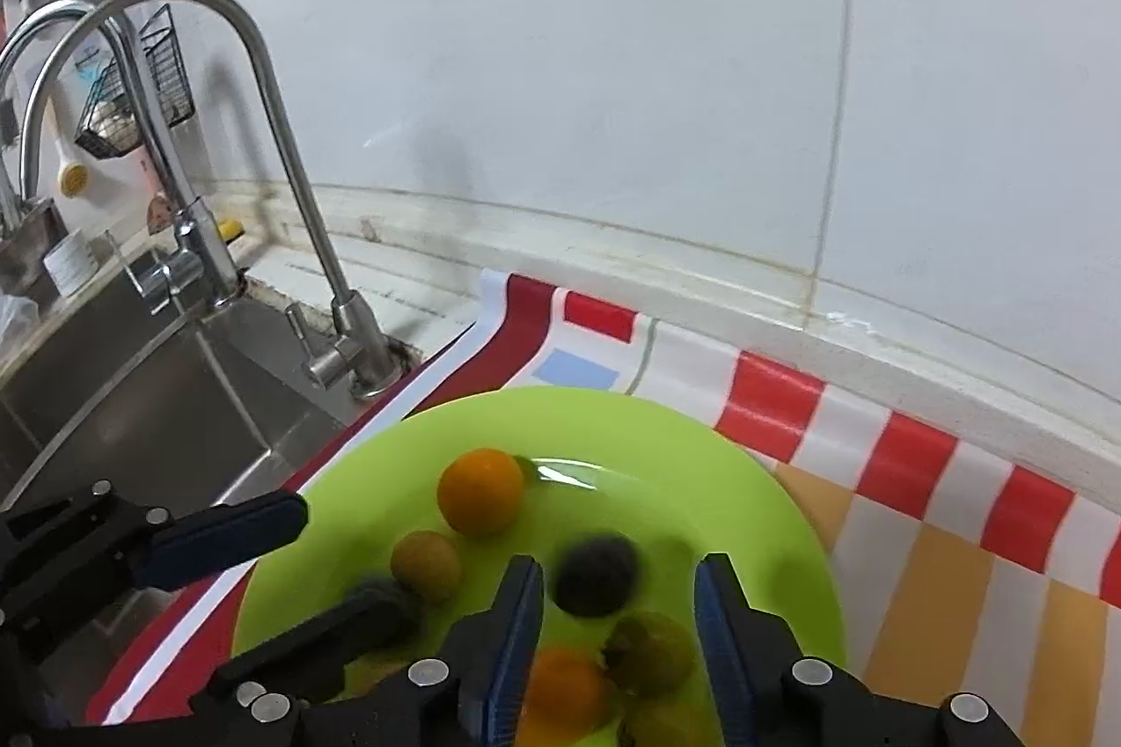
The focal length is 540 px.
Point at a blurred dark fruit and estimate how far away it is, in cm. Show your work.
Pixel: (595, 574)
Edges: (597, 533), (597, 618)
Size in pixels = 618 - 533 = 85 px
True size ≈ 3.0 cm
Distance = focal length × true size / size in pixels = 540 × 3.0 / 85 = 19.1 cm
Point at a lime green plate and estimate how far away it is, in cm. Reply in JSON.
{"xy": [699, 472], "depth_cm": 20.5}
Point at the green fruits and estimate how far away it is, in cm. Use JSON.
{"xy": [651, 651], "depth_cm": 14.8}
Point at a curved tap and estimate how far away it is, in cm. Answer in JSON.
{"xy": [275, 111], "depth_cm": 17.6}
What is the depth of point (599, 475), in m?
0.217
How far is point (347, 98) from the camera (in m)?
0.285
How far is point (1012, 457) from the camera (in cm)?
19.2
